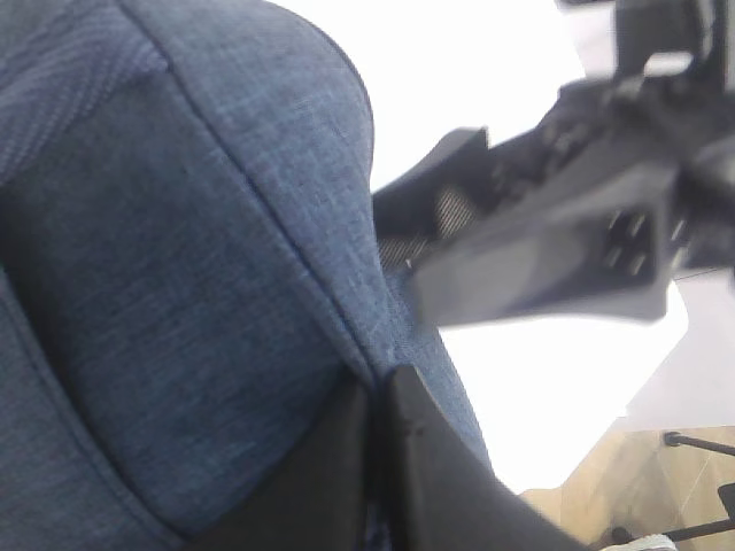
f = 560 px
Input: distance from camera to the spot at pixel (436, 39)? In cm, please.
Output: 50.9 centimeters
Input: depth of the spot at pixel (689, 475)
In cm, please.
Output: 218.0 centimeters
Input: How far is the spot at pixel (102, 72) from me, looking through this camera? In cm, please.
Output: 10.0 centimeters
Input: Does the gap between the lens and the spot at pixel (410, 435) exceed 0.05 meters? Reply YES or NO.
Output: YES
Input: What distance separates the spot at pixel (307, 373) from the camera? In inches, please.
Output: 4.1 inches
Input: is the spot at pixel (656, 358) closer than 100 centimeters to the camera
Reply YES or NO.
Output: YES
